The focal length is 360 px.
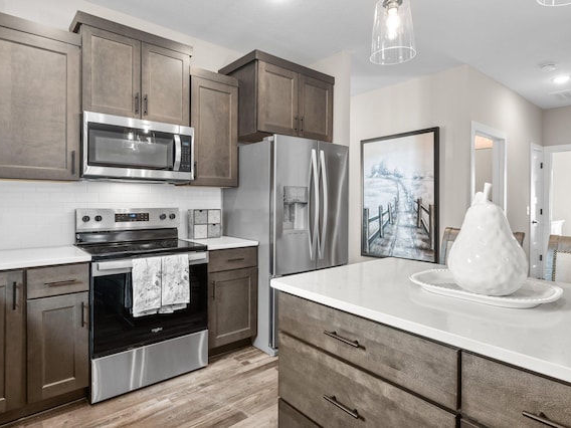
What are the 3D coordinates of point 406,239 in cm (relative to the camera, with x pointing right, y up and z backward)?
(150, -32, -444)

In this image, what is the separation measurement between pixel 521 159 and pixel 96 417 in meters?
5.78

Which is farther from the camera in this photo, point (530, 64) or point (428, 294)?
point (530, 64)

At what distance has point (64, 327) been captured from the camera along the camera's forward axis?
2124mm

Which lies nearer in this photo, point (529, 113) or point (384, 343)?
point (384, 343)

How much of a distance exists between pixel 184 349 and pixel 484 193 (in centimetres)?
222

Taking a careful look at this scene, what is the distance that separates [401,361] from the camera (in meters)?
0.99

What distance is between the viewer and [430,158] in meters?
4.21

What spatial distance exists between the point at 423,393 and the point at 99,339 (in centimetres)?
201

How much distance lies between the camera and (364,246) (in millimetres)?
4948

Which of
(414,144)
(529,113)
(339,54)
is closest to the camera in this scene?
(339,54)

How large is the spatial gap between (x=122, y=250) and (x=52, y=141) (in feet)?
2.69

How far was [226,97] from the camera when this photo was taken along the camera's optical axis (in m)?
3.13

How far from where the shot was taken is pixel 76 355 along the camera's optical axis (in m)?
2.17

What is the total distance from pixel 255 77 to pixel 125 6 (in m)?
1.11

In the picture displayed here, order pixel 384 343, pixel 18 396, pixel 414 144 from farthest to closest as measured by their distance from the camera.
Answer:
pixel 414 144
pixel 18 396
pixel 384 343

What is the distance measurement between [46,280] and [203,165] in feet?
4.57

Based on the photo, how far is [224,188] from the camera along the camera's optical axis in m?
3.43

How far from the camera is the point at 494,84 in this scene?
449 centimetres

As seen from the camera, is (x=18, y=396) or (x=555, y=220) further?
(x=555, y=220)

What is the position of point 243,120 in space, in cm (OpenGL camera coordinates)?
(-37, 84, -324)

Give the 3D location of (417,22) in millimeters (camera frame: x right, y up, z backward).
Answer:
(1128, 1633, -3058)

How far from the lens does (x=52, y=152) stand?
7.63 feet
